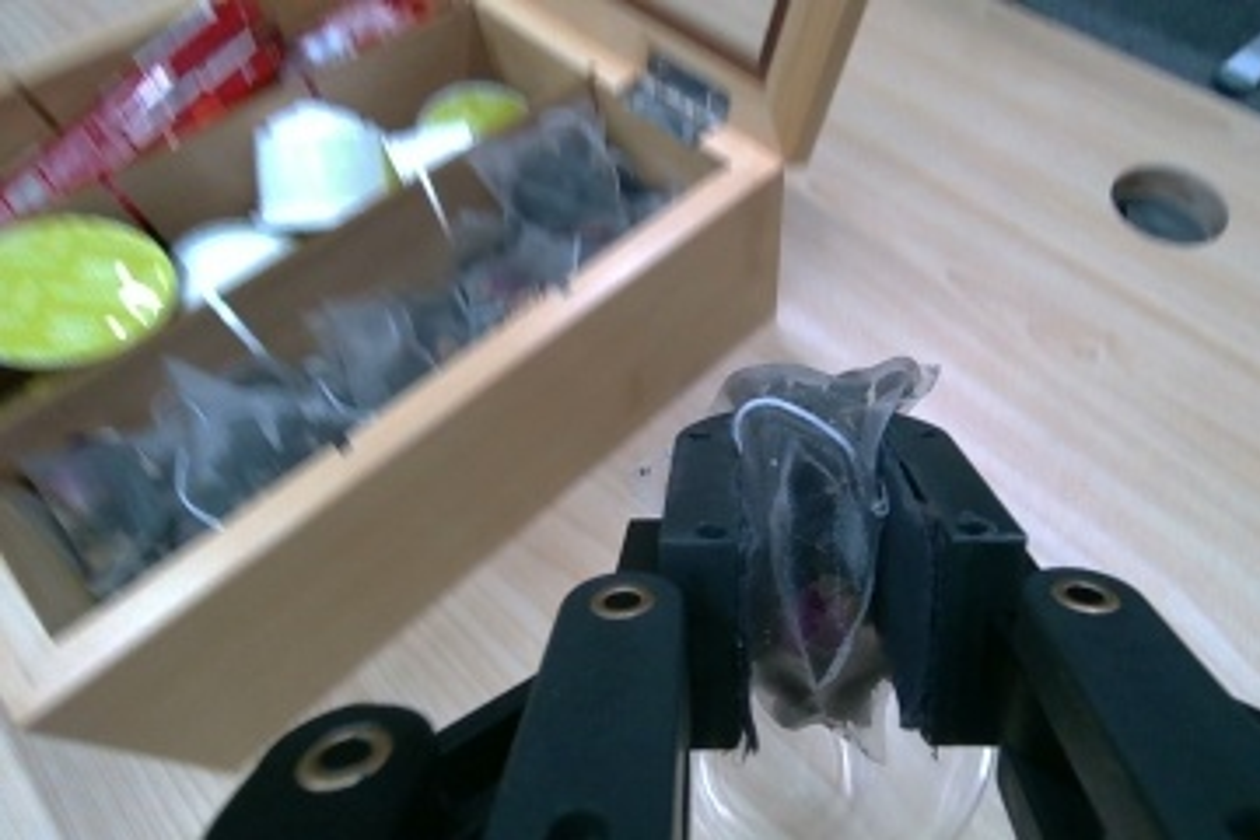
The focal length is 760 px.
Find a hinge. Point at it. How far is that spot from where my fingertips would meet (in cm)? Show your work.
Where the fingertips would meet: at (800, 464), depth ≈ 11.2 cm
Hinge: at (677, 99), depth ≈ 25.2 cm
Ahead = object depth - fingertip depth = 25.2 - 11.2 = 14.0 cm
Right of the fingertips ≈ -3.0 cm
Down from the fingertips ≈ -11.3 cm
Straight-line distance = √(ahead² + right² + down²) = √(14.0² + (-3.0)² + (-11.3)²) = 18.2 cm
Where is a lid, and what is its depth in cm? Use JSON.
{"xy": [761, 47], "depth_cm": 23.7}
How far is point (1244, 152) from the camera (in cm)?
35.1
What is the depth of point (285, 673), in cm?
20.3
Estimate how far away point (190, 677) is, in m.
0.177
